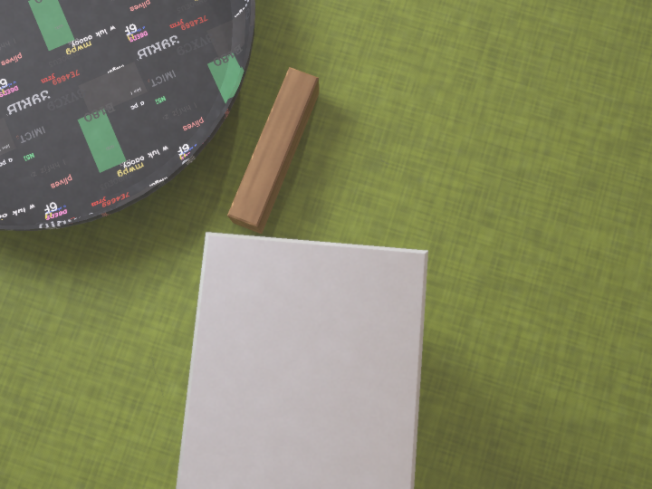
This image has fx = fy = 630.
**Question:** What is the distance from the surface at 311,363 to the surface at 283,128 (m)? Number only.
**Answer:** 0.169

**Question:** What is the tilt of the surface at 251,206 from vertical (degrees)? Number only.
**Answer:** 90

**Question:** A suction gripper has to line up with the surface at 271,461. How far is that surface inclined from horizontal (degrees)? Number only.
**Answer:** 0

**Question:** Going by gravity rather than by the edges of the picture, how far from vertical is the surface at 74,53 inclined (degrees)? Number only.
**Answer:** 90

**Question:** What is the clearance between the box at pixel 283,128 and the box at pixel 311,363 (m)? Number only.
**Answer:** 0.027

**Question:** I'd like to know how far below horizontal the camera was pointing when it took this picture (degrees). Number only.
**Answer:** 81

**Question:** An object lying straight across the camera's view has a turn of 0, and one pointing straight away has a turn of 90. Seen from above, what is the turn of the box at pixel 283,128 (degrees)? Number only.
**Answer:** 69

